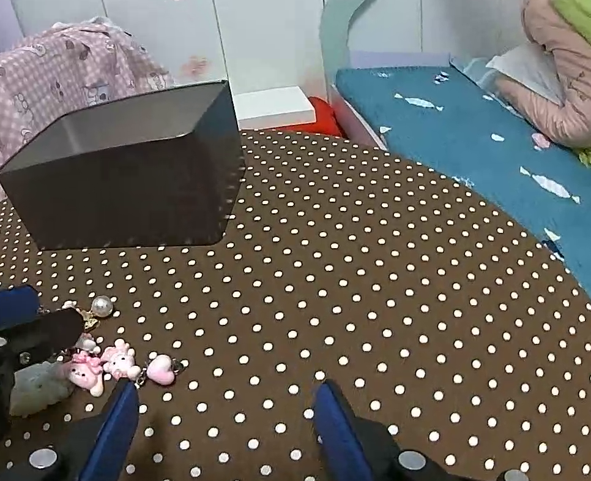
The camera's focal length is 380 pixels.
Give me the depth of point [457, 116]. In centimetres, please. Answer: 103.1 centimetres
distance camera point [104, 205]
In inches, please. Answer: 7.7 inches
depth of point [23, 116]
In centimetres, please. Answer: 62.4 centimetres
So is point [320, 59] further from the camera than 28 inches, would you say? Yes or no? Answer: yes
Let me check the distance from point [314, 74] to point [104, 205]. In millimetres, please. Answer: 1384 millimetres
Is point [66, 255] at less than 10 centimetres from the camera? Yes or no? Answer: no
